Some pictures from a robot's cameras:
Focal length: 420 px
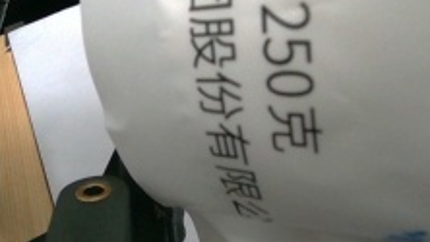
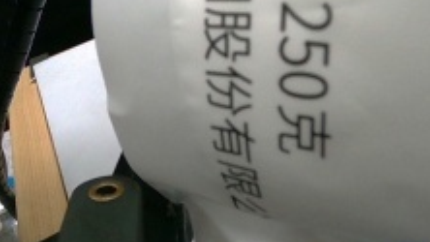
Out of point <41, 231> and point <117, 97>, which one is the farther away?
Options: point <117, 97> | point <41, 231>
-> point <41, 231>
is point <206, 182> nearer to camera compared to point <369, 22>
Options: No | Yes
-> No
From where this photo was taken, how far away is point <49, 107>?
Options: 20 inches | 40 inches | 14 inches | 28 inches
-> 14 inches
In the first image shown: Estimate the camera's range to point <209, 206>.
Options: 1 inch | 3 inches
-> 3 inches
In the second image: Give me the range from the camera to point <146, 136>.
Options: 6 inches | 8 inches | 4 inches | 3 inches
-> 3 inches
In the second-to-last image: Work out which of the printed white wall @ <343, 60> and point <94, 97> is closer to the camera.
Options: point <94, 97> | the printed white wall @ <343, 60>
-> the printed white wall @ <343, 60>
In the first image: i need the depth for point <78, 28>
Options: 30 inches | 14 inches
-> 14 inches
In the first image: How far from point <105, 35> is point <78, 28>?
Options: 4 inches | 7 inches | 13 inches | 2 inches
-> 13 inches
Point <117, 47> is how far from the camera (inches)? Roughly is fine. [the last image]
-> 3 inches
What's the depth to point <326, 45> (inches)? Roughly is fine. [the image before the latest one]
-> 2 inches
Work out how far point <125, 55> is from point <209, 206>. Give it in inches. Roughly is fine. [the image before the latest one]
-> 1 inch
